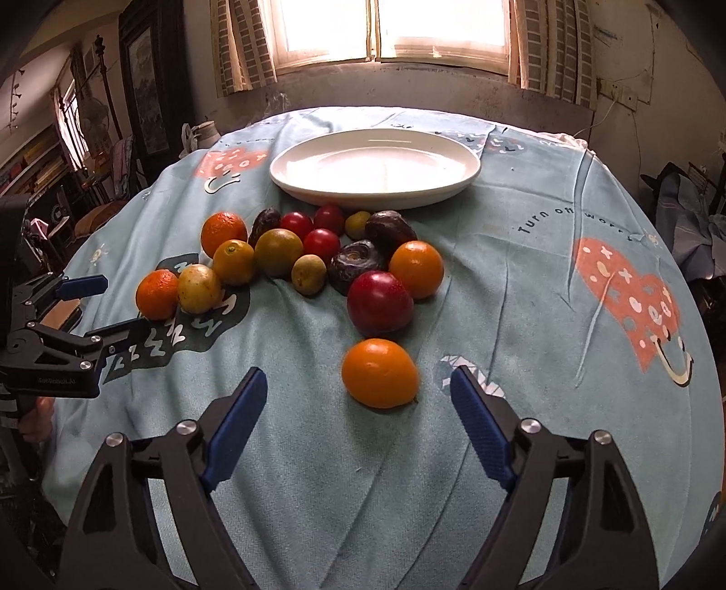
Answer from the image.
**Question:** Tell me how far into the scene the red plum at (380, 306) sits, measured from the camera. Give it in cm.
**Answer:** 15.6 centimeters.

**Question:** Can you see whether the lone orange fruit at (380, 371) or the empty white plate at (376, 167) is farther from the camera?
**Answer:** The empty white plate.

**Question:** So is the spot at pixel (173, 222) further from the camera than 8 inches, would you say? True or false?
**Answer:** True.

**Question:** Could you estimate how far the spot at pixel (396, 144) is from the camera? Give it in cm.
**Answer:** 38.3 centimeters.

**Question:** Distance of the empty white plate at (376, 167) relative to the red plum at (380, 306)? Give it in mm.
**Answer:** 253 millimeters.

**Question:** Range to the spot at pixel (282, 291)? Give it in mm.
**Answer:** 203 millimeters.

